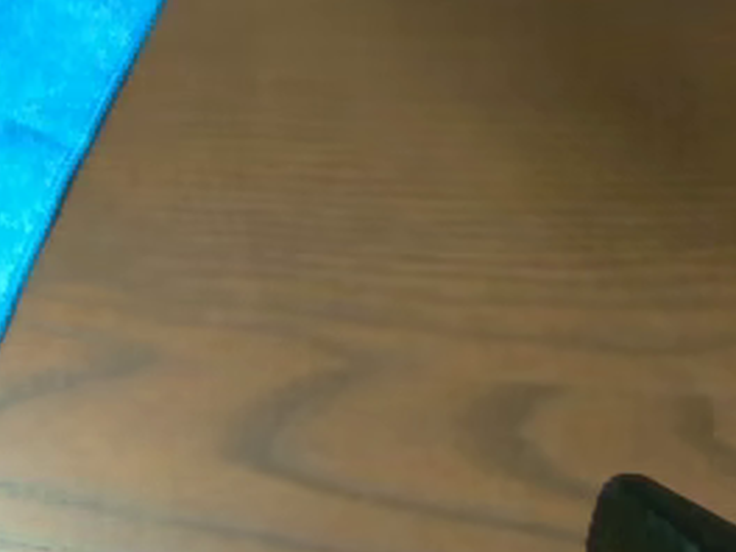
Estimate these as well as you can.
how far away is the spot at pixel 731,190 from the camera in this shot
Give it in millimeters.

398 millimeters, roughly.

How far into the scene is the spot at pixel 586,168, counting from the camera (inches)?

Maybe 15.4 inches.

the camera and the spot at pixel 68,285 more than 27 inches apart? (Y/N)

N

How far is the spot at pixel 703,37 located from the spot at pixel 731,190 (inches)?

roughly 2.5 inches

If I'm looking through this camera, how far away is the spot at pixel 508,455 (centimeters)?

Its depth is about 37.6 centimeters.

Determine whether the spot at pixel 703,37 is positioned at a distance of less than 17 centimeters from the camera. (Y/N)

N

